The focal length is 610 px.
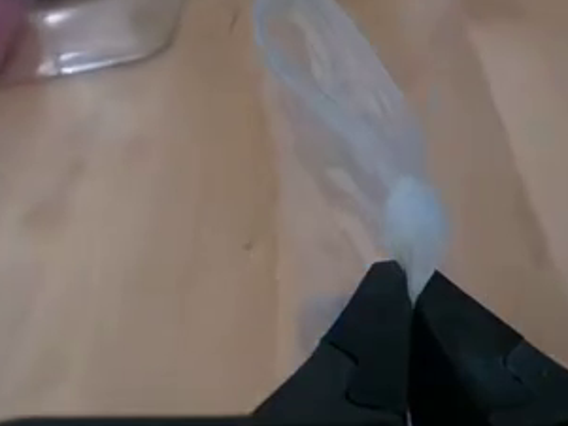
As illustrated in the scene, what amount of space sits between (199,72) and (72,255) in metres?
0.17

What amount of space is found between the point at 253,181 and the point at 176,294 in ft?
0.26

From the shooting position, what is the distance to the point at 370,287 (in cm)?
9.2

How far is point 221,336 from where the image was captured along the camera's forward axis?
0.29m

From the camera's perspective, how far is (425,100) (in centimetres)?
36.3

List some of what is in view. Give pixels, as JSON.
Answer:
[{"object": "bag", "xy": [344, 106]}]

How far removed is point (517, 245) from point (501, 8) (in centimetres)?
21.1

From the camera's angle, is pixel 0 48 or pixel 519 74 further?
pixel 0 48

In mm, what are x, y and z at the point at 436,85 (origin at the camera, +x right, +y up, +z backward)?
(95, 79, -369)

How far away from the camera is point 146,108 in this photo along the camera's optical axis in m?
0.43

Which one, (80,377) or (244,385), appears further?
(80,377)

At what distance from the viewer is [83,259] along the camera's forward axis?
34.5 centimetres

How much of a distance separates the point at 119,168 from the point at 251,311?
0.15 meters

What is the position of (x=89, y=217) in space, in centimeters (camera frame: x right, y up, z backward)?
(-11.1, -0.2, -36.7)

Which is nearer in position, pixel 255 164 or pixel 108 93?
pixel 255 164

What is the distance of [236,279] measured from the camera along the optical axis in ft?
1.01

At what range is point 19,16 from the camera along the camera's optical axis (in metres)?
0.55

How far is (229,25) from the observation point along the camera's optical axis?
481 mm
